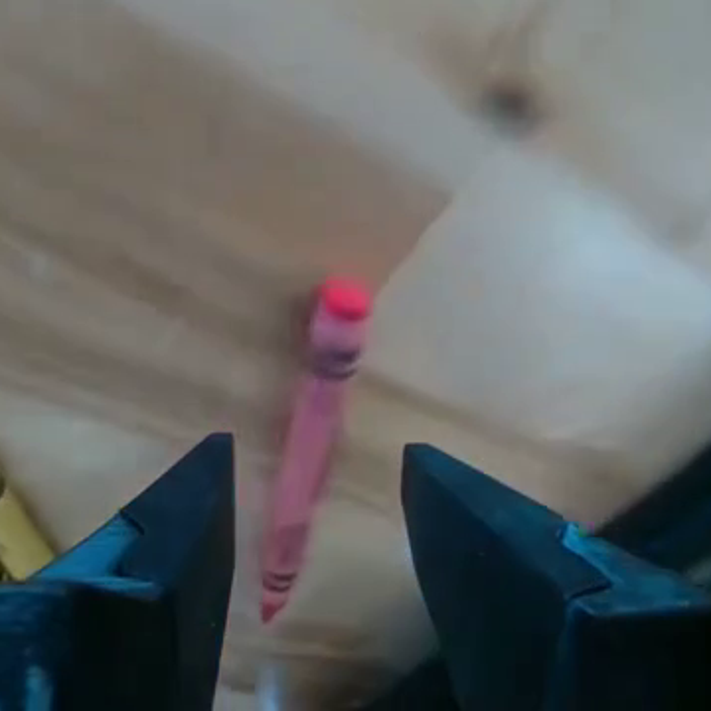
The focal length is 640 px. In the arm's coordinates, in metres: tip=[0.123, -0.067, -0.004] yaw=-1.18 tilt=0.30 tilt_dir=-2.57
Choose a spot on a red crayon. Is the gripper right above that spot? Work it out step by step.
Red crayon: at (313, 455)
Where the gripper would land: (332, 432)
Offset right in the picture ≈ -0.004 m
Offset up in the picture ≈ -0.006 m
Picture right, in the arm's axes = (cos(yaw), sin(yaw)) = (cos(-1.18), sin(-1.18)) = (0.381, -0.925)
Picture up, in the arm's axes = (-sin(yaw), cos(yaw)) = (0.925, 0.381)
Move = offset right · picture right + offset up · picture up = -0.004 · (0.381, -0.925) + (-0.006) · (0.925, 0.381) = (-0.007, 0.001) m
New position = tip + move = (0.123, -0.067) + (-0.007, 0.001) = (0.116, -0.066) m
Distance to move = √((-0.007)² + 0.001²) = 0.007 m
Lined up (within 0.02 m)? 0.007 < 0.02, so yes
